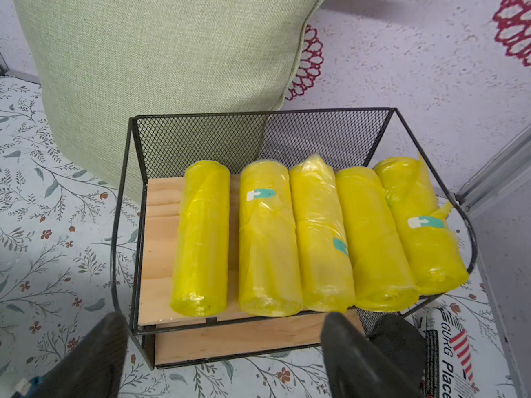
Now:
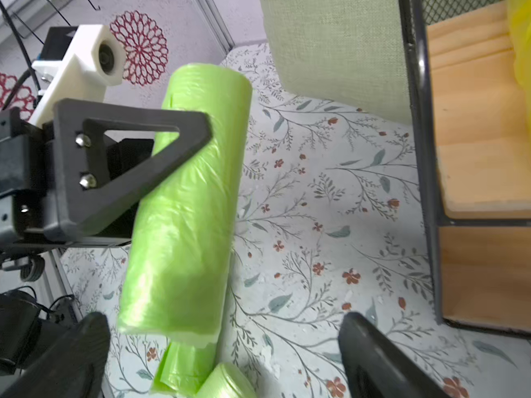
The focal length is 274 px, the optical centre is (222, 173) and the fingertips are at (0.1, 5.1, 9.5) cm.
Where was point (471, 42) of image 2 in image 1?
[173, 201]
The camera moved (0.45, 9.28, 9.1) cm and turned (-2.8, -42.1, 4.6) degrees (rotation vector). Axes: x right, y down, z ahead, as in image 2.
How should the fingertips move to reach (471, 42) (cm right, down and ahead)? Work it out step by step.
In image 1: (173, 201)
Lens distortion: small, but non-square pixels can throw off triangulation
Depth by eye ≈ 18.5 cm
Right of the camera ≈ 16.8 cm
Down from the camera ≈ -8.3 cm
From the fingertips = (right, down, depth) − fingertips = (16.8, -8.3, 18.5) − (0.1, 5.1, 9.5) = (16.7, -13.4, 9.0) cm
Between the fingers? no
